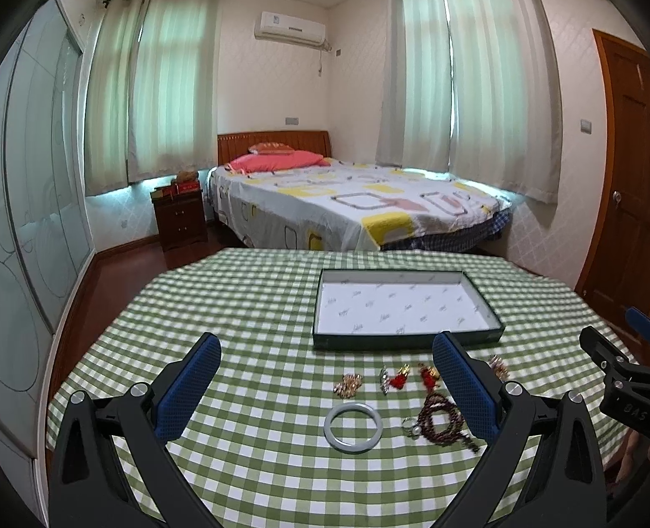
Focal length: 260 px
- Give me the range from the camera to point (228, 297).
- approx. 1.6ft
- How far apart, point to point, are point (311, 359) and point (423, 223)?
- approx. 2.3ft
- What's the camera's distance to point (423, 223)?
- approx. 2.9ft
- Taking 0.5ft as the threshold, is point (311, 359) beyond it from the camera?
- yes
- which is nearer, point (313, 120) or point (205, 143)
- point (205, 143)
